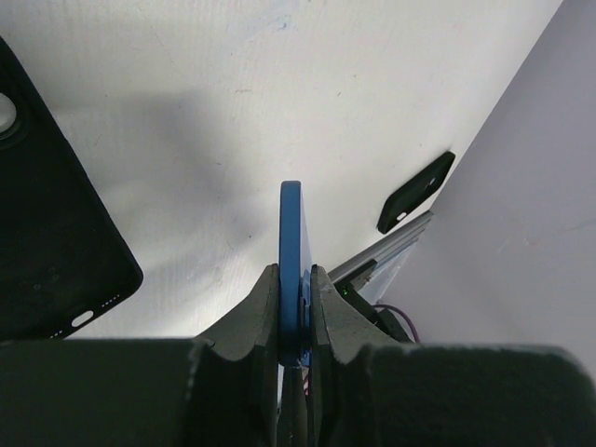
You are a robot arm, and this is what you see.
Relative to the camera, the phone case at (47, 206) sits at a depth of 14.8 centimetres.
The spot at pixel (17, 108) sits 11.9 centimetres from the camera.
Depth comparison of the spot at pixel (165, 115) and the spot at pixel (376, 78): the farther is the spot at pixel (376, 78).
